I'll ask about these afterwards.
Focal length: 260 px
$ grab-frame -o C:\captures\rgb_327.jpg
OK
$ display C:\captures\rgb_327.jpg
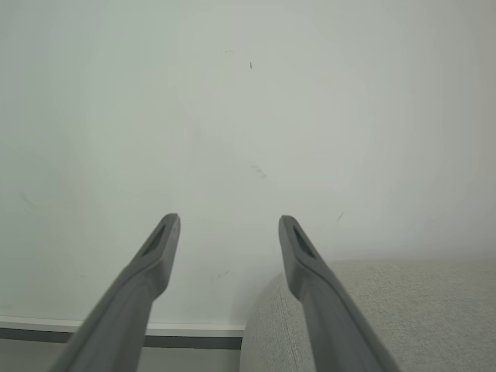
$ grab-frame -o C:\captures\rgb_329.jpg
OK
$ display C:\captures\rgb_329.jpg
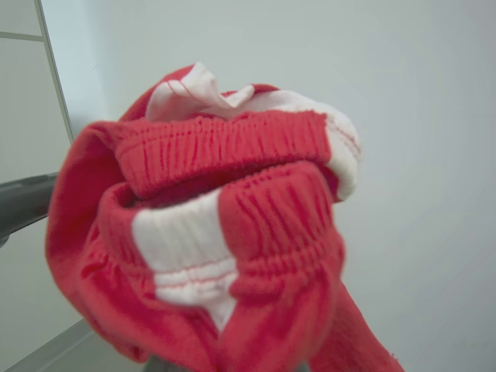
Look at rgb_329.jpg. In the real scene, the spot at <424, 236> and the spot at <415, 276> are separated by 8cm, point to point.
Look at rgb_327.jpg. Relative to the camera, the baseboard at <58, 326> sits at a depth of 50cm.
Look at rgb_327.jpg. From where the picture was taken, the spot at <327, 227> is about 48cm away.
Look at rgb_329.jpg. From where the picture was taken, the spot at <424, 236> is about 44cm away.
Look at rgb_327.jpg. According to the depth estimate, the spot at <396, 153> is 44cm from the camera.
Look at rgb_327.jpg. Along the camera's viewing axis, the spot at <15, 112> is 38cm out.
